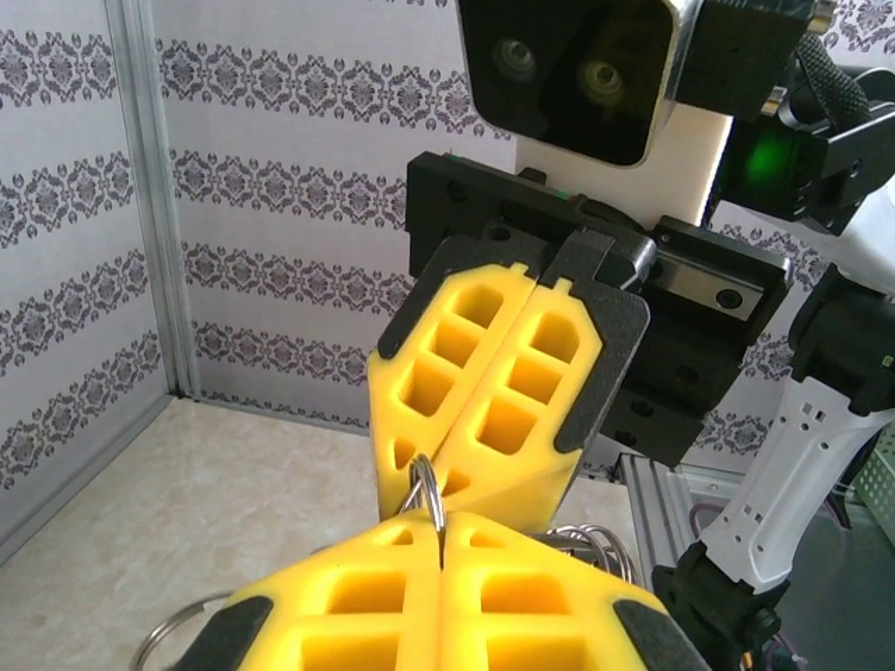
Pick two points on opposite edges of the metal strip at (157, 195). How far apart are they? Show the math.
Actual size ≈ 4.6 cm
Opposite edges: (138, 199), (172, 193)
Size in the image = √((172 − 138)² + (199 − 193)²) = 35 px
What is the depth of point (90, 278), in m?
0.705
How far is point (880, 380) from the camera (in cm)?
37.6
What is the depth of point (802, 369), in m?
0.422
